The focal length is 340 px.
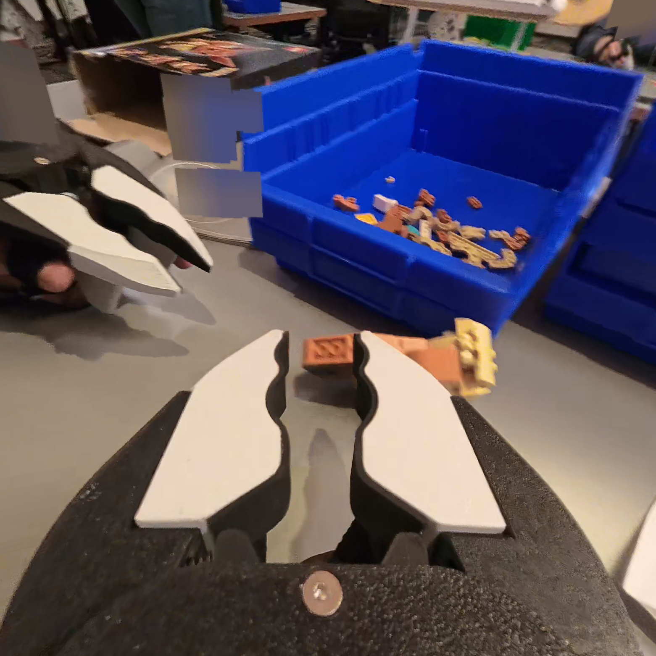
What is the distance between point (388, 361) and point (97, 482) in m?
0.082

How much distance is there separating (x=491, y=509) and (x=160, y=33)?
6.213 ft

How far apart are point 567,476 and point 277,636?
220 millimetres

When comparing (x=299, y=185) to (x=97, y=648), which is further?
(x=299, y=185)

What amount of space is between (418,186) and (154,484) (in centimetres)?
39.1

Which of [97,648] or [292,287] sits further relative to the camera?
[292,287]

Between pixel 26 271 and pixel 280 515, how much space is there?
0.210 m

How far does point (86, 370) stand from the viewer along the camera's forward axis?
232mm

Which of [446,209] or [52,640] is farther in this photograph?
[446,209]

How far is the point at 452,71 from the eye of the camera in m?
0.393

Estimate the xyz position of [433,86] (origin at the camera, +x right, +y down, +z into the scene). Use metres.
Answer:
(0.118, -0.266, 0.408)

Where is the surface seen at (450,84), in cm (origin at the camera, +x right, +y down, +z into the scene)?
(13.3, -26.2, 39.9)

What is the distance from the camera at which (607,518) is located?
0.180 meters

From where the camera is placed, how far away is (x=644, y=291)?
0.760 ft

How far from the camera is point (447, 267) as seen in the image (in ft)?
0.668

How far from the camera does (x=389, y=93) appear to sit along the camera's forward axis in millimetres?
371

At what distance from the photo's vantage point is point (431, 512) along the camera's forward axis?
2.46 inches

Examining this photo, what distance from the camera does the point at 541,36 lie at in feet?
7.441

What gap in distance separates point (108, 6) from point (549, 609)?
9.443ft

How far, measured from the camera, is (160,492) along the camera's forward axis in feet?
0.210

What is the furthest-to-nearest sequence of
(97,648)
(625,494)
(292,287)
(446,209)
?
(446,209) > (292,287) > (625,494) > (97,648)

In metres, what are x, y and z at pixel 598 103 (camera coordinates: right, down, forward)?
(0.251, -0.205, 0.341)

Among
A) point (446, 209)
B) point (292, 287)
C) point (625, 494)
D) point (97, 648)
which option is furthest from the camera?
point (446, 209)
